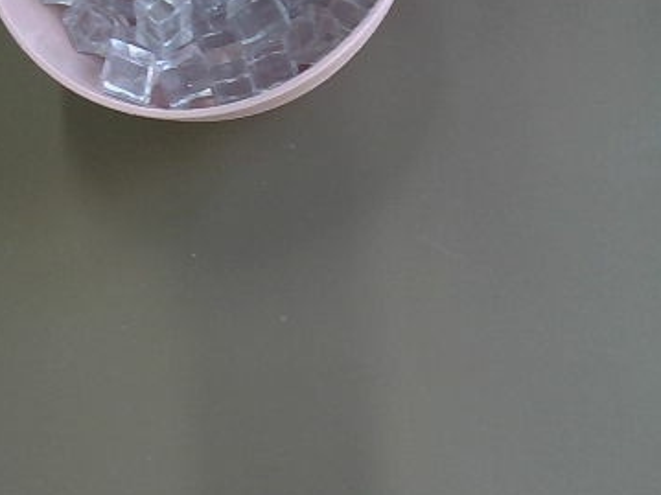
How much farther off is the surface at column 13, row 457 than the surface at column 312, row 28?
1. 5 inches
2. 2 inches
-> 2. 2 inches
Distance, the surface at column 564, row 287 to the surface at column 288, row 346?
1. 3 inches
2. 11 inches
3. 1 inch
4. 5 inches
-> 4. 5 inches
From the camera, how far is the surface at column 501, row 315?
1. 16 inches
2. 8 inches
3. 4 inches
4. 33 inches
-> 1. 16 inches
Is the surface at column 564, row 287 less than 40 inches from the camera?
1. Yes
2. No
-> 1. Yes
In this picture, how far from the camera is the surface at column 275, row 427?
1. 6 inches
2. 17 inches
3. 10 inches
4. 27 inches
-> 2. 17 inches
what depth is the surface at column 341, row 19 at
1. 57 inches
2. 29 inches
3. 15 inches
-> 3. 15 inches
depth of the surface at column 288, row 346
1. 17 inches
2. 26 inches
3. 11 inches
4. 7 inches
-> 1. 17 inches
